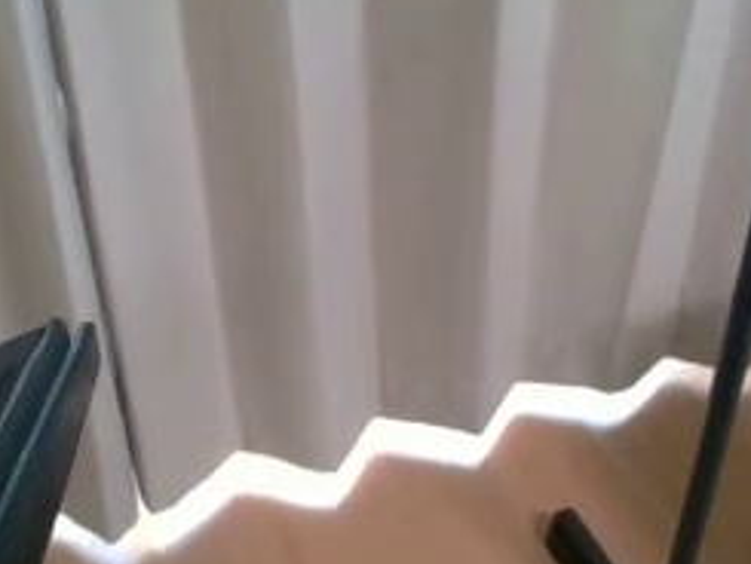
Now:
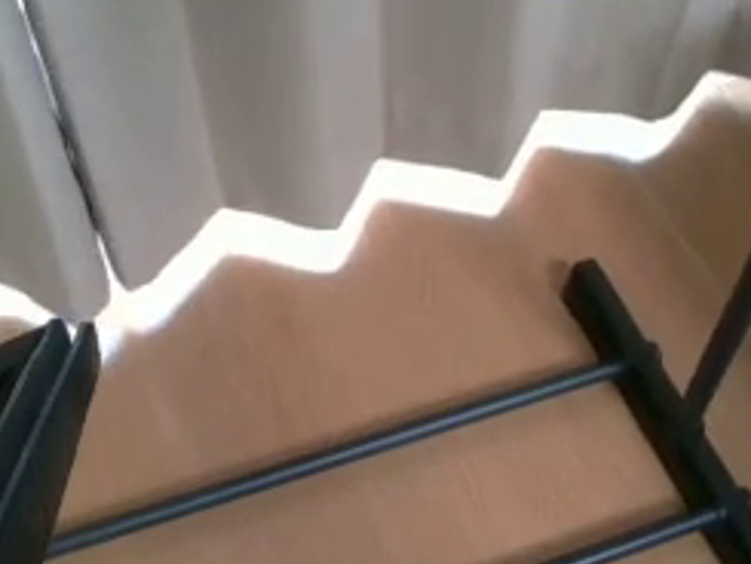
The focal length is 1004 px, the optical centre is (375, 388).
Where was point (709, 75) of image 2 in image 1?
[664, 360]
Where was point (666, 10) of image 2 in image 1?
[614, 297]
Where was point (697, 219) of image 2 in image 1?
[660, 475]
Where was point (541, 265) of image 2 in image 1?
[523, 514]
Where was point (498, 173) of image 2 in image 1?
[477, 429]
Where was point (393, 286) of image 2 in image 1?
[393, 533]
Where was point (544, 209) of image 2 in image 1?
[523, 467]
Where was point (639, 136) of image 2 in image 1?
[601, 405]
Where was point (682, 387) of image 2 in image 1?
out of view
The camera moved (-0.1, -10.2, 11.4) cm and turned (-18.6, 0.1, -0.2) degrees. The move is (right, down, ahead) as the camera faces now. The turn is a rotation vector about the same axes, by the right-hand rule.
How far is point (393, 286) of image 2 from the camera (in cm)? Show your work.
In image 1: (393, 533)
Lens distortion: small
Corrected for the turn = (393, 533) rotated by (18.6, -0.1, 0.2) degrees = (391, 204)
Disparity in y = 204 − 286 = -82 px
Pixels from centre = 204 − 388 = -184 px
Depth = (focal length × move down − pixels from centre × move ahead) / disparity = (1004 × (-10.2) − (-184) × 11.4) / (-82) = (-10240.8 − (-2097.6)) / (-82) = -8143.2 / (-82) = 99.3 cm
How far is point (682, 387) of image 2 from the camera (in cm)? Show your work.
In image 1: out of view, so can't triangulate
Depth ≈ 94.0 cm
